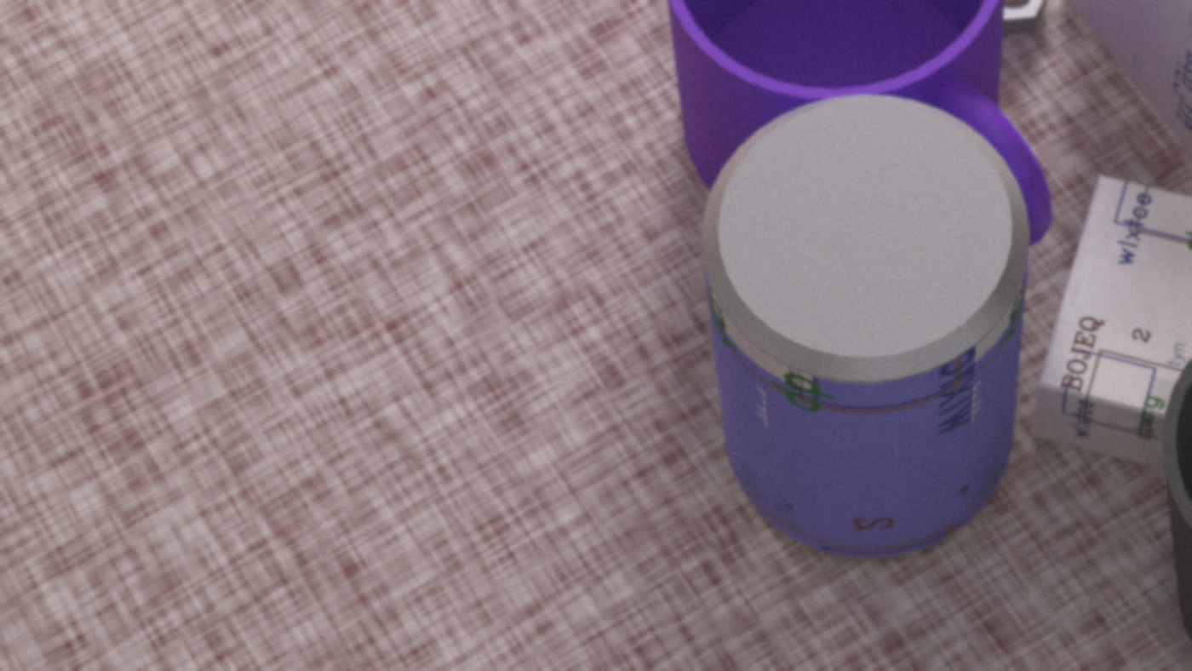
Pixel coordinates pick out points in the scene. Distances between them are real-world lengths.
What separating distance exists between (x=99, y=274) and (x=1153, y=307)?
0.283 metres

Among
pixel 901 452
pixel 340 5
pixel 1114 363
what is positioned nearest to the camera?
pixel 901 452

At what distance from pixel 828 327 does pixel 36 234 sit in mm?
260

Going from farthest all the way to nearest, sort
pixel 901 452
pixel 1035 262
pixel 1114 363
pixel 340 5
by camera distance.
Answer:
pixel 340 5 > pixel 1035 262 > pixel 1114 363 > pixel 901 452

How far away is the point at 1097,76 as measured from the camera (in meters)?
0.809

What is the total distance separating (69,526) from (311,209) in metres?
0.109

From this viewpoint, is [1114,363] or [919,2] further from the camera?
[919,2]

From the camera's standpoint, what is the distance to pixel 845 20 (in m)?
0.819

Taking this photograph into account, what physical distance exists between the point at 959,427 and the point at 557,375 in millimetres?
131

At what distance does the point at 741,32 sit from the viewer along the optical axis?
0.820 m

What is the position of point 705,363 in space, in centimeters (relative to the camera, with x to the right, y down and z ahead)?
(2.9, 0.7, 78.0)

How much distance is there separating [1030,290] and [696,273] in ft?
0.289

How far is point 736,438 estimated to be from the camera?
0.728 m

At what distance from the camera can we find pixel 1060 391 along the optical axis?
73.4cm

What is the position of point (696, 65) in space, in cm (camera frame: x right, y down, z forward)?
(2.5, -6.8, 74.6)

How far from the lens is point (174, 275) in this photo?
806 millimetres

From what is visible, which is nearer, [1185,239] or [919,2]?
[1185,239]

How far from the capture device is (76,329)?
0.802 metres

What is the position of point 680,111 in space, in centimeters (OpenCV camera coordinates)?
(2.3, -6.0, 79.9)

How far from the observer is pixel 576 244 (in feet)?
2.623

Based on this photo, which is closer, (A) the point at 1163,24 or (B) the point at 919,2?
(A) the point at 1163,24

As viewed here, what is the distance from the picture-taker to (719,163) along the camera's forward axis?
2.558ft
